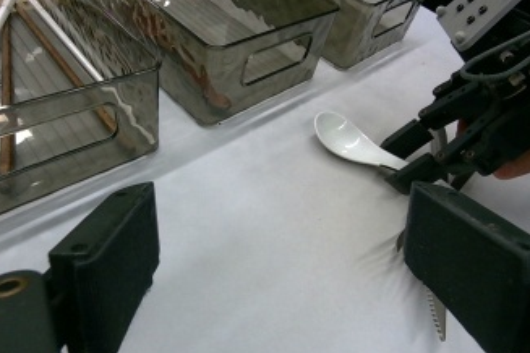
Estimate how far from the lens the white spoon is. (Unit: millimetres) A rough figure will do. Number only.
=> 305
